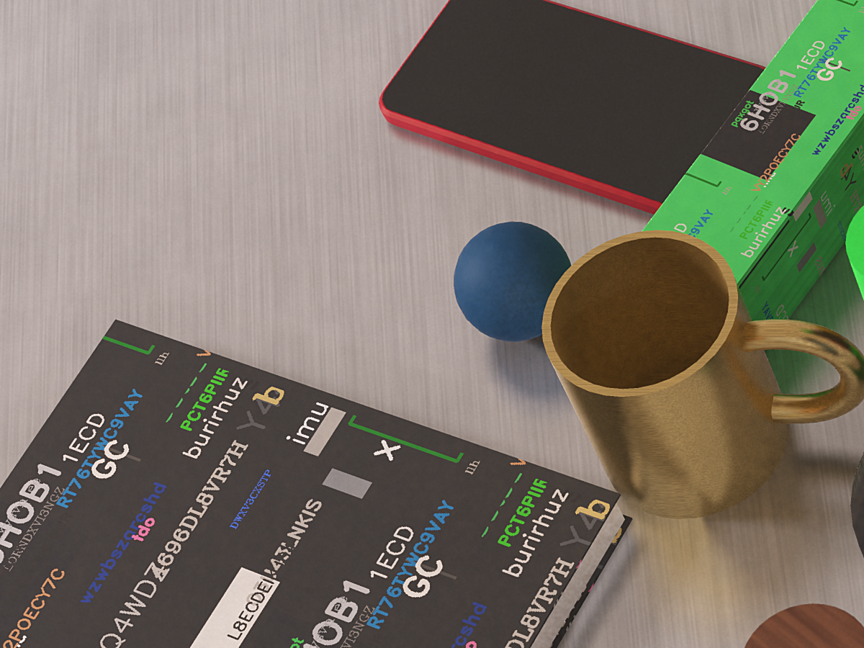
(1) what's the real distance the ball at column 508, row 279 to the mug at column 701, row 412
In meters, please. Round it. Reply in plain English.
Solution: Somewhere around 0.1 m.
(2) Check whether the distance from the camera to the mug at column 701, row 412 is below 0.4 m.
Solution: No.
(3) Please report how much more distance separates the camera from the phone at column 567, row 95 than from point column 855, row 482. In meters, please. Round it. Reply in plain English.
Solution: Around 0.4 m deeper.
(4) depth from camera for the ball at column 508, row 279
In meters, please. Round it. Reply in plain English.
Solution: 1.2 m or so.
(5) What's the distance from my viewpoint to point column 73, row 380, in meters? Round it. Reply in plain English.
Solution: 1.2 m from the camera.
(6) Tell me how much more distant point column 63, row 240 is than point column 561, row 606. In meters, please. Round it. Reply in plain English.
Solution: 0.2 m.
